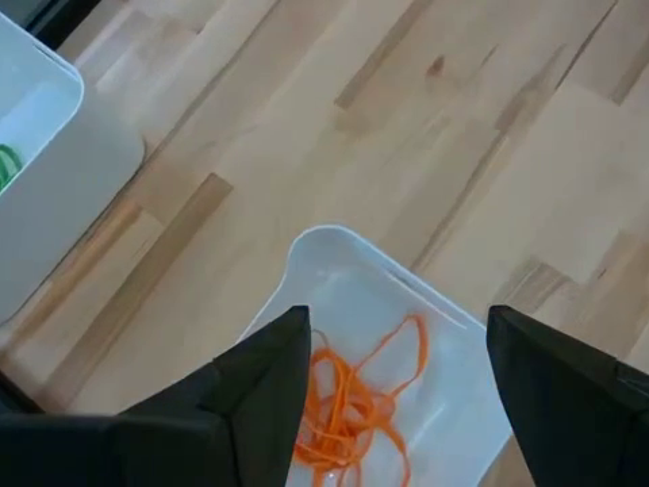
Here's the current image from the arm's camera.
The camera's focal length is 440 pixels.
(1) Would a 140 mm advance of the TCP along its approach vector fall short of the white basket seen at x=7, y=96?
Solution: yes
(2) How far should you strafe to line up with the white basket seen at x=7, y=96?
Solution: Should be 294 mm left.
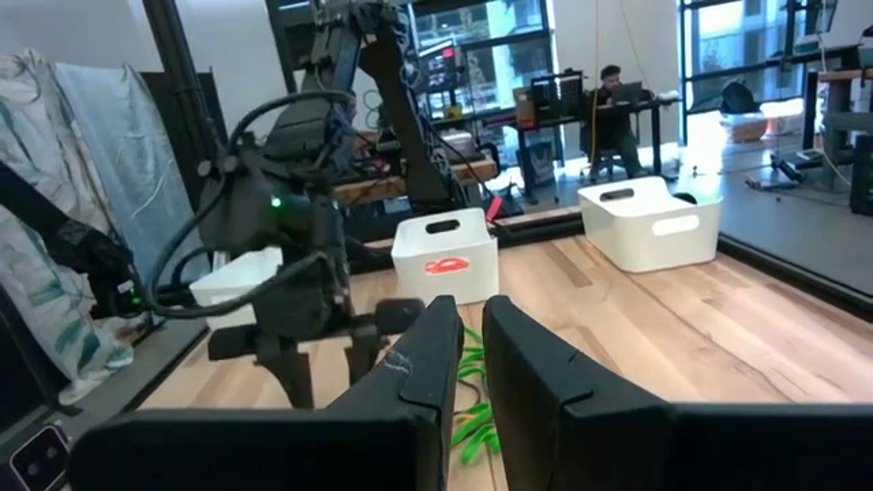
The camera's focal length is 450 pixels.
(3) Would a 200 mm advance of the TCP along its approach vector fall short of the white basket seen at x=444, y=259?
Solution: yes
